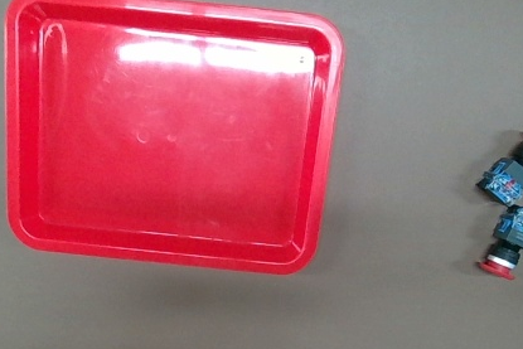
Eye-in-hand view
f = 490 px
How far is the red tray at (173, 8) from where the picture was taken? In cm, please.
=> 47.0 cm
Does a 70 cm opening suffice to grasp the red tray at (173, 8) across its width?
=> yes
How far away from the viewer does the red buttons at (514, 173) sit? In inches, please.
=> 19.7 in
